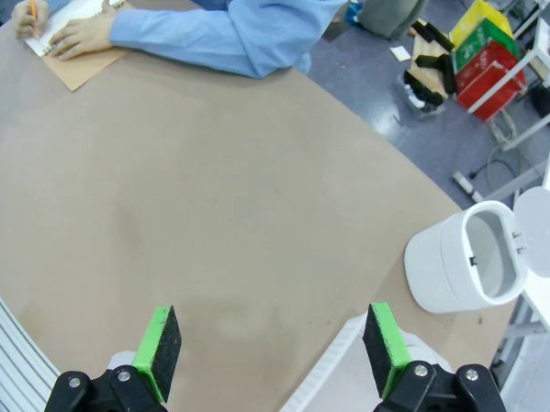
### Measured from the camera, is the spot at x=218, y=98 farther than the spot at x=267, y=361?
Yes.

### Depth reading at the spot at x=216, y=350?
Around 0.384 m.

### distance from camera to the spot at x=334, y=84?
Around 1.729 m.

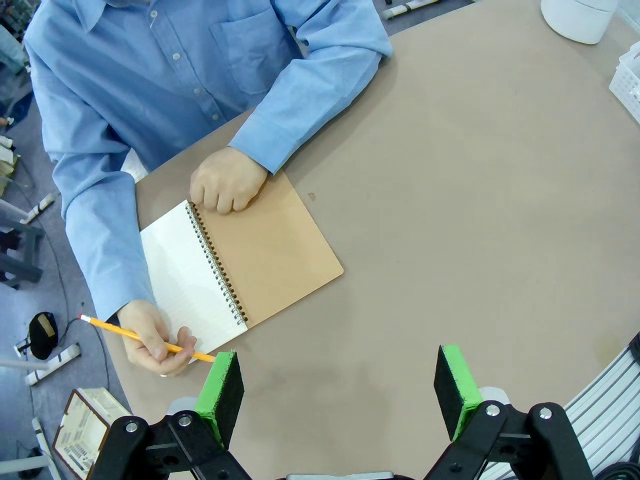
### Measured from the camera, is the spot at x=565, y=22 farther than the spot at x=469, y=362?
Yes.

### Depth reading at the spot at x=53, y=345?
Around 1.455 m.

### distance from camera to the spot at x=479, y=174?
Around 0.442 m.

